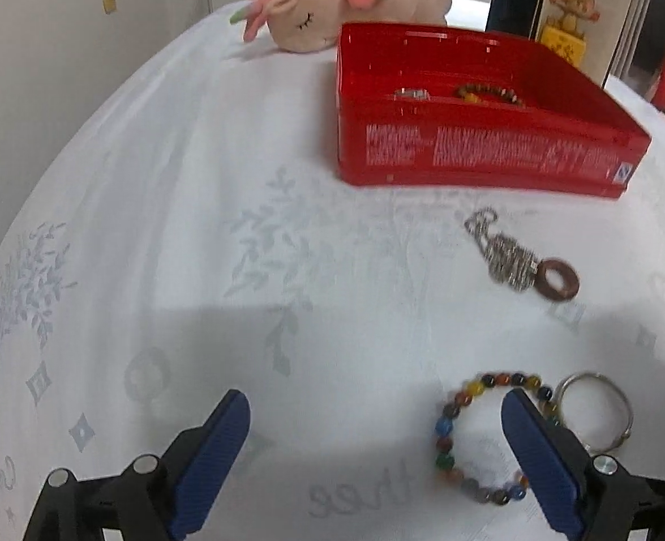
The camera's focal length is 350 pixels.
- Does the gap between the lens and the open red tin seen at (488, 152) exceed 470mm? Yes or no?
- No
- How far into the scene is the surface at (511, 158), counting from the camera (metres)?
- 0.206m
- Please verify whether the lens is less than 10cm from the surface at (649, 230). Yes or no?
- No
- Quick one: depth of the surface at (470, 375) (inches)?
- 5.9in
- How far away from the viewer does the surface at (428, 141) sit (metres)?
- 0.202m
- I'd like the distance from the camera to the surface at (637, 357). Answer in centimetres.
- 14.1cm
